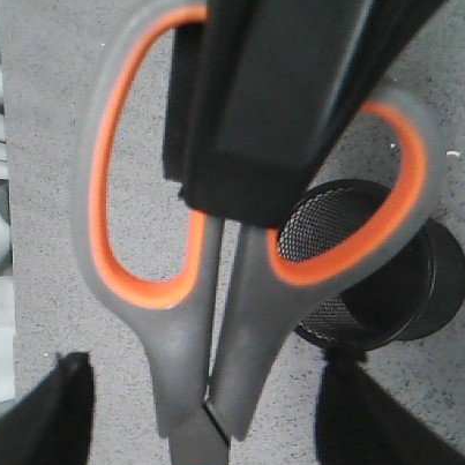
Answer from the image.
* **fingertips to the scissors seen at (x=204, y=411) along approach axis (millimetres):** 10
